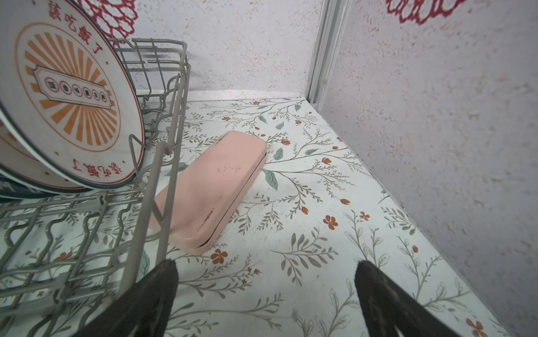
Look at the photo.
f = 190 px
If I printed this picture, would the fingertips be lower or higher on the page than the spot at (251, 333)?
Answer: In the picture, the fingertips appear higher than the spot at (251, 333).
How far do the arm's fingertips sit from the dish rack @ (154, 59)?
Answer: The dish rack @ (154, 59) is 448 millimeters away.
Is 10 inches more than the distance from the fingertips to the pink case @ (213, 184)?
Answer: yes
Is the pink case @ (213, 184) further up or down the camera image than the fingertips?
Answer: In the camera image, the pink case @ (213, 184) appears further up.
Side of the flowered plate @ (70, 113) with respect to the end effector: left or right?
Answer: Going by the photo, left.
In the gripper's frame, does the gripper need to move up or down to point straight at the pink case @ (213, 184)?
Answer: Shift down.
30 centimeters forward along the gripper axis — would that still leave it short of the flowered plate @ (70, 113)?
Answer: no
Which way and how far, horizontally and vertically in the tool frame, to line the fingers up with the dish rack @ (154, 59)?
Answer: Go 226 millimeters left and 93 millimeters up.
